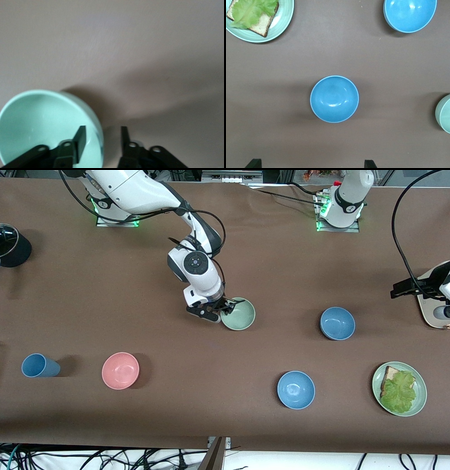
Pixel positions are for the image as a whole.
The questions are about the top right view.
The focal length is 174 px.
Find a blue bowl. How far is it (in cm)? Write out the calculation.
Position in the image: (334, 99)
Opposite edges: (310, 99), (358, 99)
Apparent size = 358 - 310 = 48 px
Actual size ~ 13.7 cm
Depth = focal length * actual size / apparent size = 174 * 13.7 / 48 = 49.7 cm
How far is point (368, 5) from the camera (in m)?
0.46
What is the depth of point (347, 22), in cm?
47.2
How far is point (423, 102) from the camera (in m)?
0.55
